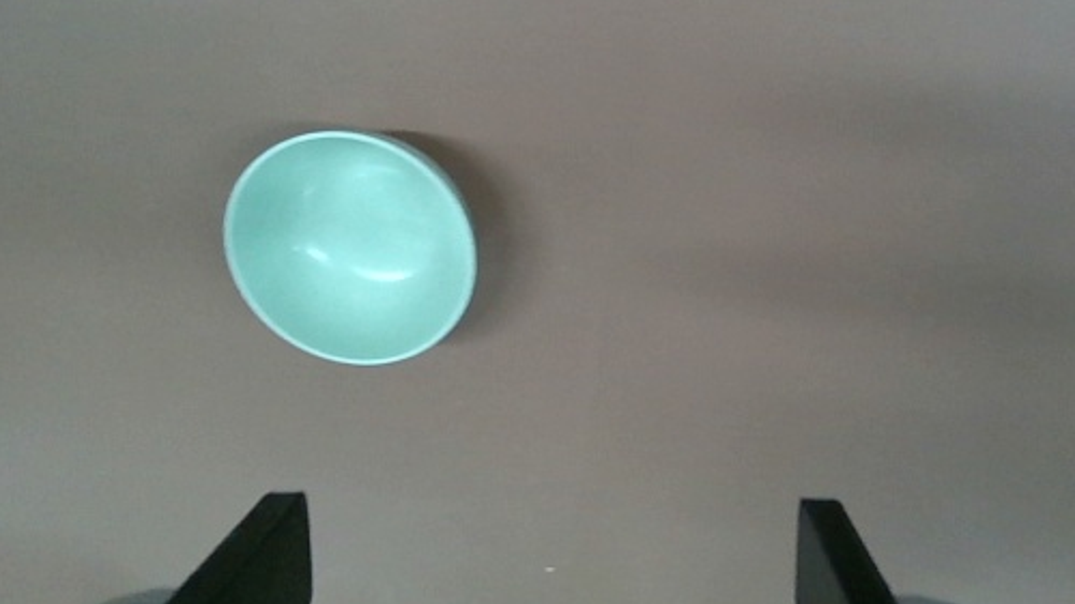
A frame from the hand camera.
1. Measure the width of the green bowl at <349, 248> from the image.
13.2 cm
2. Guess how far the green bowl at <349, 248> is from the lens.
49.5 cm
